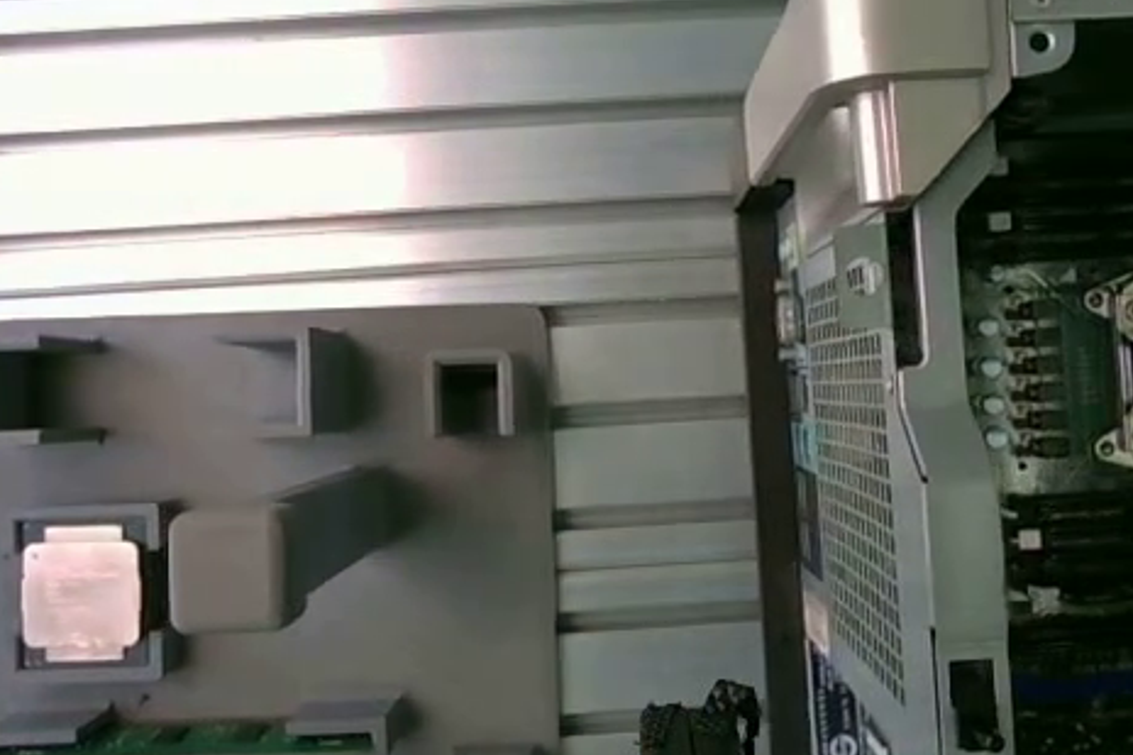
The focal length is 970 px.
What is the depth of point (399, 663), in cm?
36.9
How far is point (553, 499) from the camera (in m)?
0.376
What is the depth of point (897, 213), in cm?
22.9
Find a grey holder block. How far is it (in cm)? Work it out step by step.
Pixel: (250, 565)
Opposite edges: (265, 503), (295, 616)
Apparent span = sqrt((295 - 265)**2 + (616 - 503)**2) = 117 px
Real span ~ 2.9 cm
Distance from the camera = focal length * real span / apparent span = 970 * 2.9 / 117 = 24.0 cm
